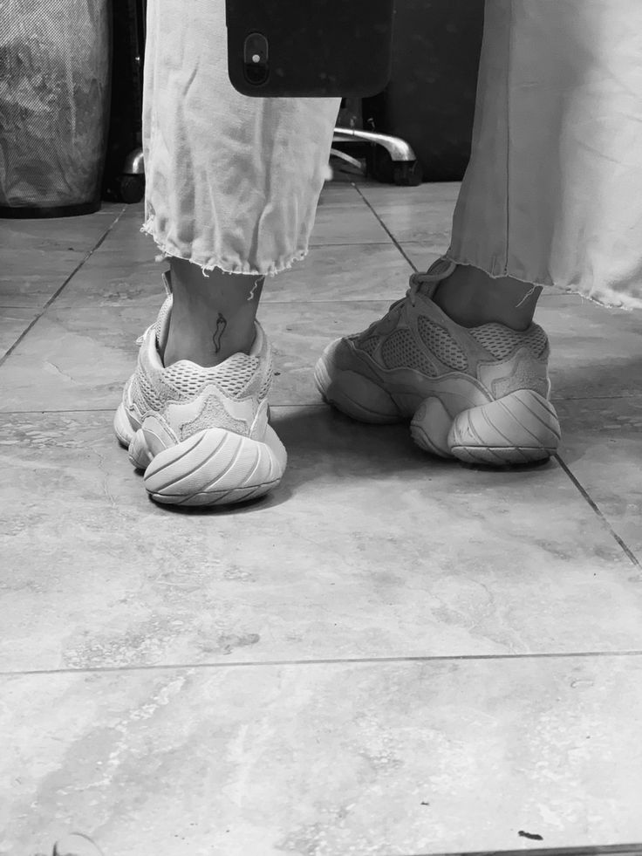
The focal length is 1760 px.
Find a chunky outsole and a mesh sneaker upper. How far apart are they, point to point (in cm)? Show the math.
Chunky outsole: at (460, 431), depth: about 132.1 cm
Mesh sneaker upper: at (447, 347), depth: about 136.0 cm
Offset across the image: about 6.5 cm
Depth offset = 136.0 - 132.1 = 3.9 cm
Distance = sqrt(offset across the image^2 + depth offset^2) = sqrt(6.5^2 + 3.9^2) = 7.6 cm
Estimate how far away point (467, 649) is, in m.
1.068
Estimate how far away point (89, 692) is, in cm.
102.7
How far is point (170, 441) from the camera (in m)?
1.254
